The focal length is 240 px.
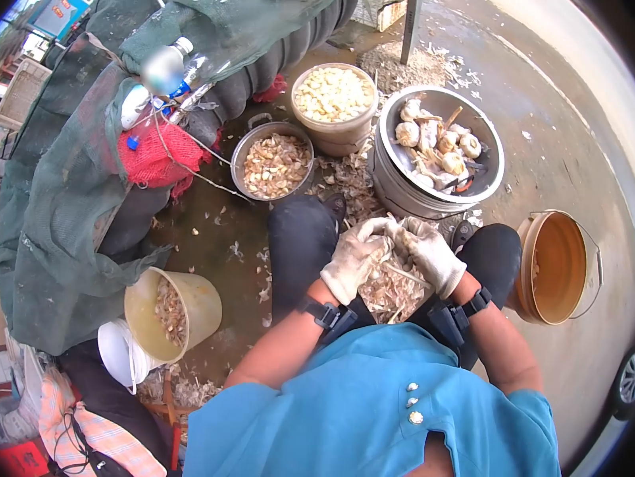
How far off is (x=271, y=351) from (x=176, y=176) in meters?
0.404

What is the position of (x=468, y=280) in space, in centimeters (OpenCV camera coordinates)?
(21.2, 5.8, 29.1)

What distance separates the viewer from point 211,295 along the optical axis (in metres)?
0.823

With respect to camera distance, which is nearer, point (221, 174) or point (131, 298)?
point (131, 298)

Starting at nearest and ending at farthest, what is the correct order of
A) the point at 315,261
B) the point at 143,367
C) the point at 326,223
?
the point at 315,261
the point at 326,223
the point at 143,367

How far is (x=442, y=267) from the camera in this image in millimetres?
302

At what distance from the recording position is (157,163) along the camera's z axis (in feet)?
1.251

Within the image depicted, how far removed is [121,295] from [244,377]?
0.652 m

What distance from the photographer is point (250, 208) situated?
91.0 cm

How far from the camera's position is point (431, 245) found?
31.9cm

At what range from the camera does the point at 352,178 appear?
84.2cm

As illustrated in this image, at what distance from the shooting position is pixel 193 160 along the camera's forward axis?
1.336 feet

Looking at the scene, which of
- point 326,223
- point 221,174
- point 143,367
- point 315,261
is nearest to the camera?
point 315,261

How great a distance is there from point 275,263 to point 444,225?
0.672m

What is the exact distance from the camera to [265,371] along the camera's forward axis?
0.979 ft

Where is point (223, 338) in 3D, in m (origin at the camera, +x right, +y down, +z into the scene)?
(-0.373, 0.398, 0.861)

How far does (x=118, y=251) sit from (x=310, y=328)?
64.1 cm

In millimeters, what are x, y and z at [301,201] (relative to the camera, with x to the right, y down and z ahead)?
(-26, -62, 400)

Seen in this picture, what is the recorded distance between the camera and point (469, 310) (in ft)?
0.926

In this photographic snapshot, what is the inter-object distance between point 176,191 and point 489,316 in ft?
3.547

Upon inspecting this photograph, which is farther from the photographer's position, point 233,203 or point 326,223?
point 233,203

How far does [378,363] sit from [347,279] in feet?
0.403
